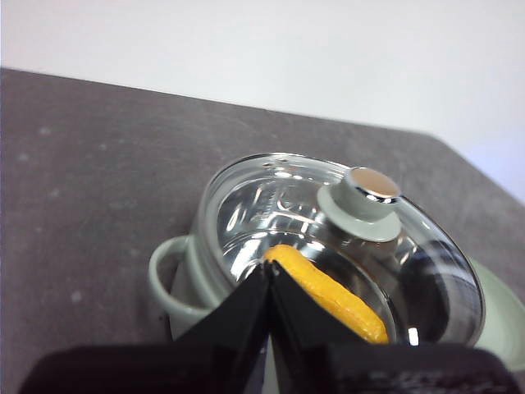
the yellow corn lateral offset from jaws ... 0.052 m right
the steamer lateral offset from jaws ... 0.052 m left
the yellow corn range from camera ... 0.303 m
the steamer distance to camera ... 0.256 m
